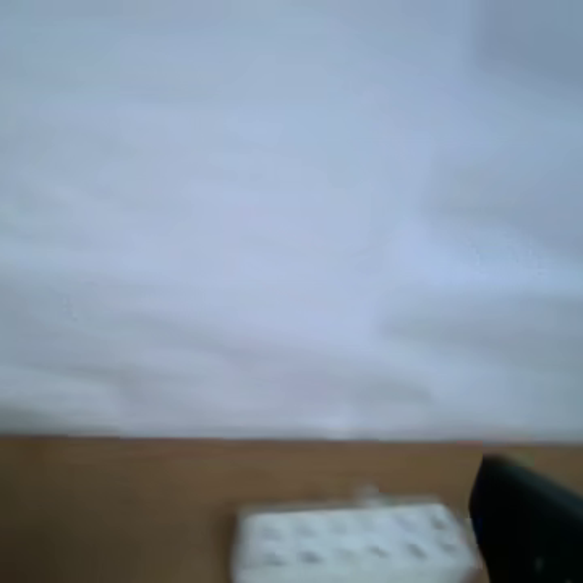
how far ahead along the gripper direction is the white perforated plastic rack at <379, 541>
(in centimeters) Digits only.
21.8
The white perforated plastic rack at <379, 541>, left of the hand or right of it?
right
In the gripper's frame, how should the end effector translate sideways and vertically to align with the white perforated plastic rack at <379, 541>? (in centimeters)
right by 12.6 / down by 28.8
